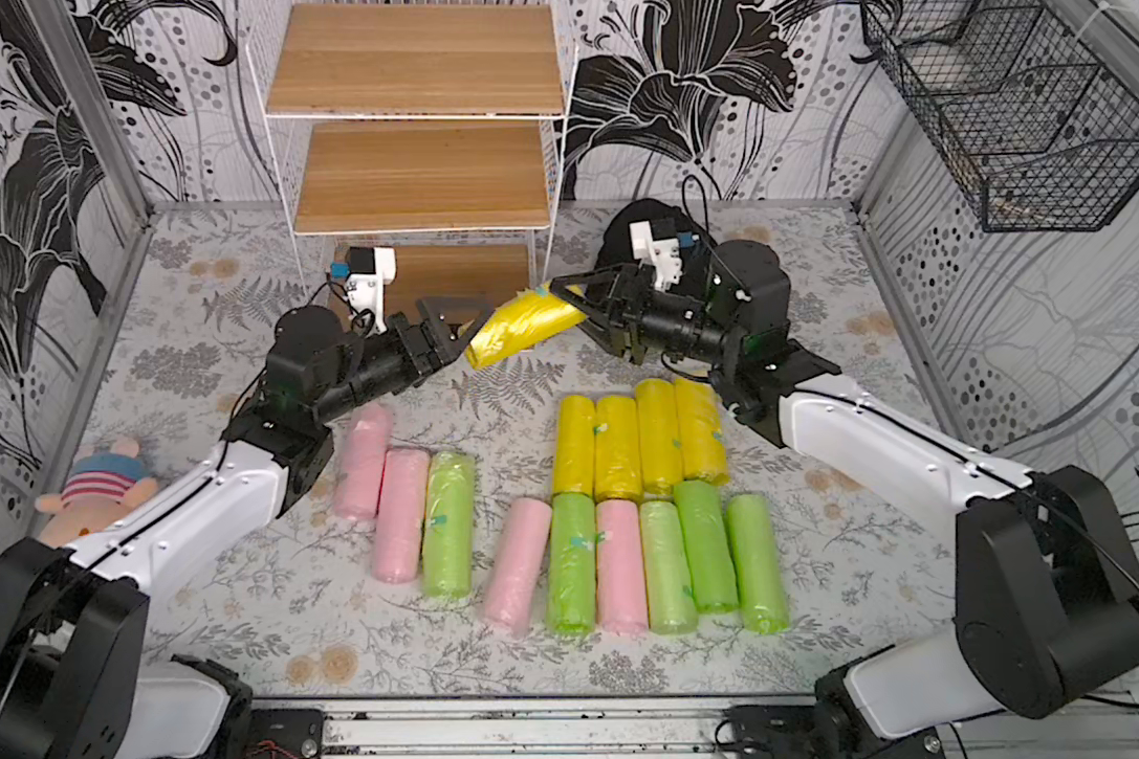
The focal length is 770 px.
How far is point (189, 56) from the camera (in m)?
1.065
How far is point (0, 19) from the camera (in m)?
0.906
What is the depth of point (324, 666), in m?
0.810
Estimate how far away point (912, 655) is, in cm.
56.9
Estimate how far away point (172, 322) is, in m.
1.099
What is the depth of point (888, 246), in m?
1.240
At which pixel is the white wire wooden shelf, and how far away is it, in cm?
(412, 96), 75.8 cm
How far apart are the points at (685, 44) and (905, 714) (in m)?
0.815
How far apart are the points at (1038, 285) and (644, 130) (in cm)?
54.0
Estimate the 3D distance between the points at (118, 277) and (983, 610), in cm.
116.1
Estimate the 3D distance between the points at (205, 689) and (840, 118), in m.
1.107
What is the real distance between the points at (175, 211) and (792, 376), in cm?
98.5
